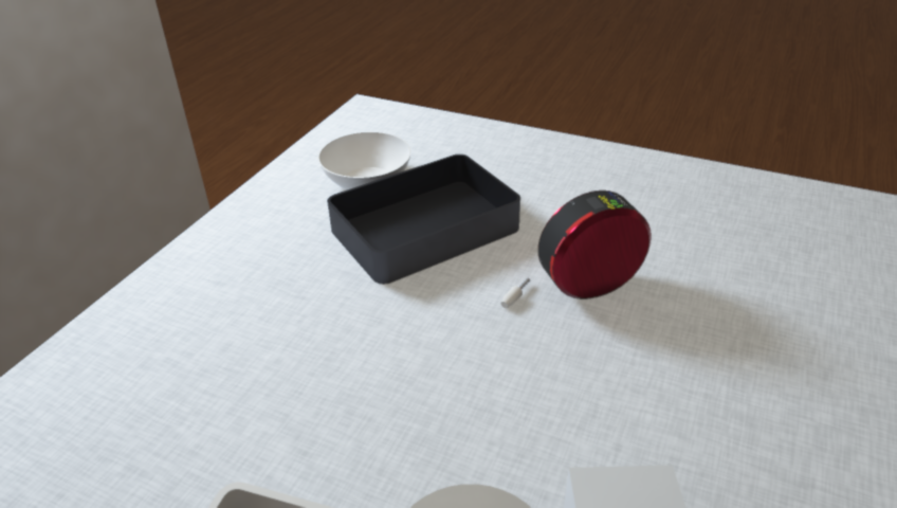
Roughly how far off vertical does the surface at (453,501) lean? approximately 90°
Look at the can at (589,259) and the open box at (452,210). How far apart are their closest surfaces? approximately 3 inches
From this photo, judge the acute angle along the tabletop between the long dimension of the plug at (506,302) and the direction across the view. approximately 55°
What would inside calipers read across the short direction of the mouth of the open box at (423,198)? approximately 4 inches
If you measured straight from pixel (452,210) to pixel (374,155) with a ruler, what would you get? approximately 5 inches
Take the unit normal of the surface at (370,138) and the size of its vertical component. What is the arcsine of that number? approximately 20°
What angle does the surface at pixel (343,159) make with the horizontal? approximately 52°
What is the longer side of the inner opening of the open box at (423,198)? approximately 6 inches
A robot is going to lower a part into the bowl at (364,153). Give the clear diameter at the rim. approximately 3 inches
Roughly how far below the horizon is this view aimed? approximately 37°
